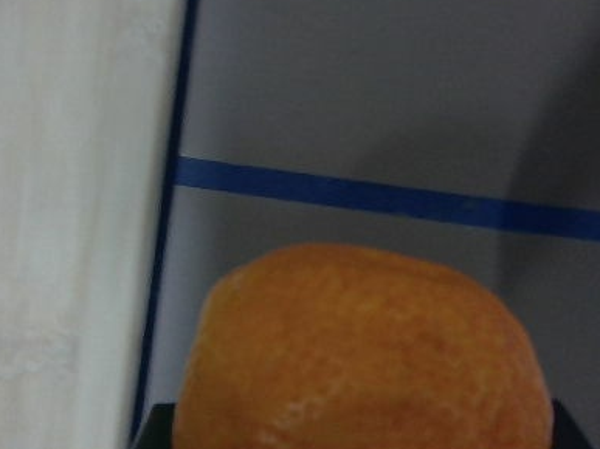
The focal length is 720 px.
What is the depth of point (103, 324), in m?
0.241
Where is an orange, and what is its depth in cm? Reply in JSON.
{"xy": [363, 403], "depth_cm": 11.9}
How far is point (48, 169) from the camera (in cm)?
23.0
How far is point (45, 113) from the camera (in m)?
0.226
